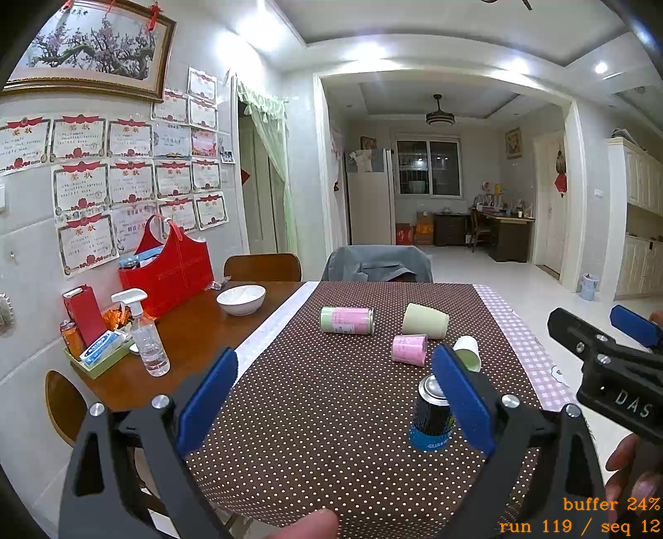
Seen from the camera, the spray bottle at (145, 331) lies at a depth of 46cm.
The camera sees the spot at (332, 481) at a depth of 26cm.
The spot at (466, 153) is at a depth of 425cm.
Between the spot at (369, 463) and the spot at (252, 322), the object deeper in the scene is the spot at (252, 322).
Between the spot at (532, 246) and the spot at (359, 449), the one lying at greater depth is the spot at (532, 246).
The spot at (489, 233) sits 375cm from the camera.
